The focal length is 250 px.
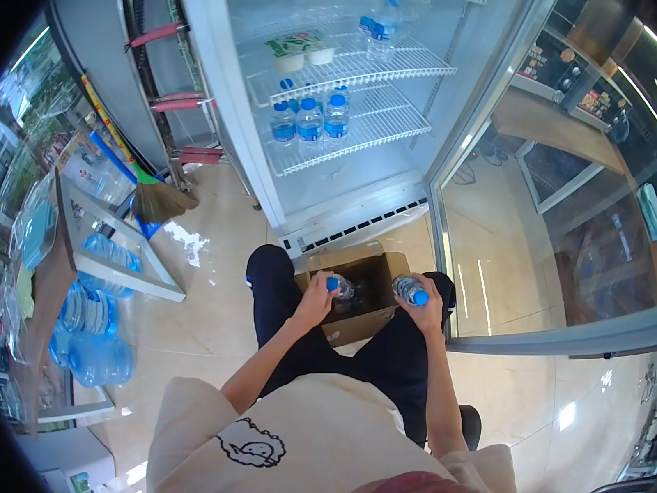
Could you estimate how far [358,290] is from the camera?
1065 millimetres

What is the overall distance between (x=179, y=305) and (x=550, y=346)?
1.328m

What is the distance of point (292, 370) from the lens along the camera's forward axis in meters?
0.507

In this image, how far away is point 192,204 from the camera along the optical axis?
3.913 feet

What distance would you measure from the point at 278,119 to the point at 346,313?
811 mm

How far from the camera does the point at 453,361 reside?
93.0 cm

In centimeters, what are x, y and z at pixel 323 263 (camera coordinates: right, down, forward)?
(-1.4, 5.2, 76.5)

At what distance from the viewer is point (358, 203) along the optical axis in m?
0.860

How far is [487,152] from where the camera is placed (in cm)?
131.1

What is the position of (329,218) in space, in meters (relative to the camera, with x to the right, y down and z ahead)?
(0.003, -0.094, 0.847)

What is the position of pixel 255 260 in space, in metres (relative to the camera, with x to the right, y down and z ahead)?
(-0.201, 0.039, 0.674)

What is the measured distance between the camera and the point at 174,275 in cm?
108.3

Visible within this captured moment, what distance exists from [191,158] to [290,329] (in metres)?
0.891

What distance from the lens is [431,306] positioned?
52.4cm

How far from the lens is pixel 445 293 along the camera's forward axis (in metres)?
0.609

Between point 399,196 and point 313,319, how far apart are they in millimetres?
559

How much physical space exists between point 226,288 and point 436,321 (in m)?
0.902
